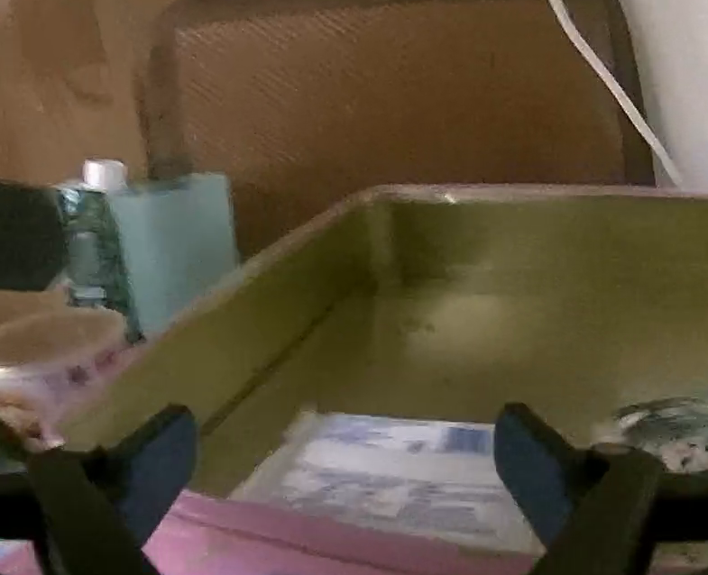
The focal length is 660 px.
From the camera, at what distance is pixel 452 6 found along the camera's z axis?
435 millimetres

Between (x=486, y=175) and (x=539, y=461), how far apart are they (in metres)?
0.39

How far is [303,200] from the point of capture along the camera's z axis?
0.47 metres

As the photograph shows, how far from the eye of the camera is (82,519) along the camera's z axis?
7.3 centimetres

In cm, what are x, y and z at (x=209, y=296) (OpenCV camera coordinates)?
(-6.5, 0.4, 30.0)

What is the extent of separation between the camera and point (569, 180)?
47.3cm

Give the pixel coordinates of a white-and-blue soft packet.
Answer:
[395, 479]

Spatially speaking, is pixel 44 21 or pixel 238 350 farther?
pixel 44 21

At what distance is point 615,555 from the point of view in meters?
0.07

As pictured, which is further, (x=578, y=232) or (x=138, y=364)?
(x=578, y=232)

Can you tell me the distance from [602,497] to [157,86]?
1.487ft

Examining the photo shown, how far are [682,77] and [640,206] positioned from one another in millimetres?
178

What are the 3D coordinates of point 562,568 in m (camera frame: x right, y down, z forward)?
(0.022, 0.030, 0.065)

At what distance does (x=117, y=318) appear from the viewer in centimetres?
34.5

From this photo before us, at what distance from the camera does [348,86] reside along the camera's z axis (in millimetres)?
452

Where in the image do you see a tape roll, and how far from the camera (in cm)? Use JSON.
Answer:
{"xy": [53, 372], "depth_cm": 29.9}

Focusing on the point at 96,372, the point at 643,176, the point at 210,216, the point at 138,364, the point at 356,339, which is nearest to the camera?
the point at 138,364

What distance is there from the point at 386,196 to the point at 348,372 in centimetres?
14.0

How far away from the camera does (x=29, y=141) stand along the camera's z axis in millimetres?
482
